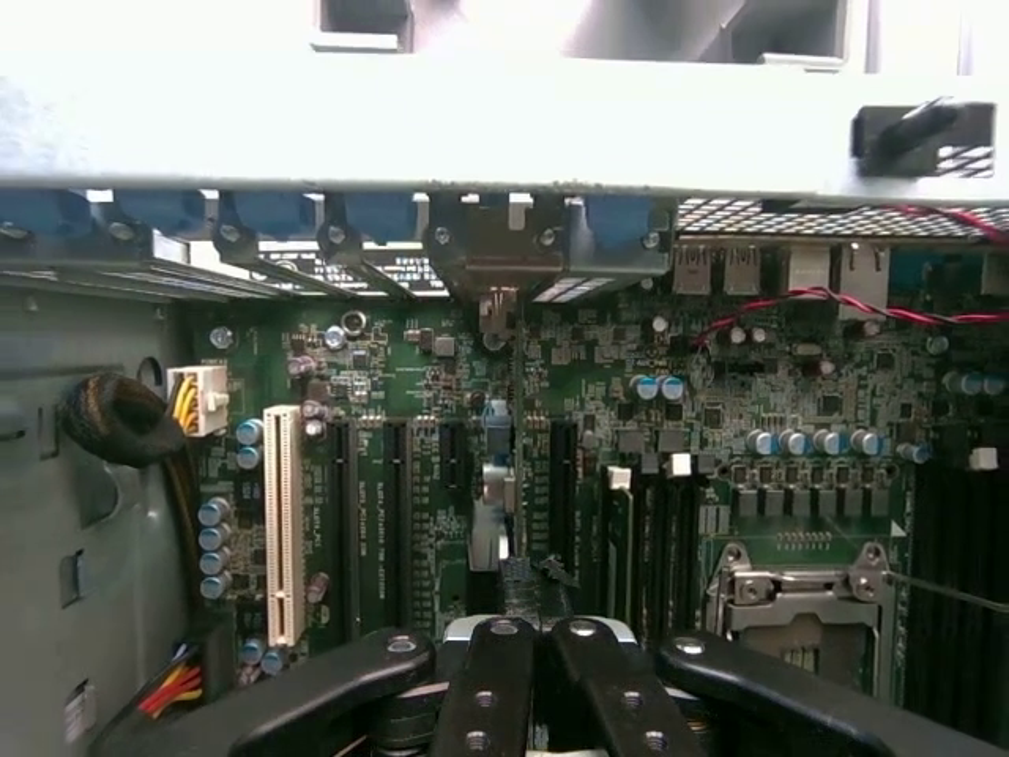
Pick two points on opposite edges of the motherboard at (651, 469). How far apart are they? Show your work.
Physical span ≈ 27.3 cm
Opposite edges: (201, 461), (915, 475)
Span in the image = √((915 − 201)² + (475 − 461)²) = 714 px
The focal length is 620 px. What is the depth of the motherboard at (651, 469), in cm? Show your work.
Depth = focal length × physical span ÷ span in the image = 620 × 27.3 ÷ 714 = 23.7 cm
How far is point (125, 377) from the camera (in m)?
0.19
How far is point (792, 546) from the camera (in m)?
0.24
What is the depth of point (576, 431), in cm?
23.0
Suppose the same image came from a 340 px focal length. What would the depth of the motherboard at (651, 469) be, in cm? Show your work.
Depth = focal length × physical span ÷ span in the image = 340 × 27.3 ÷ 714 = 13.0 cm
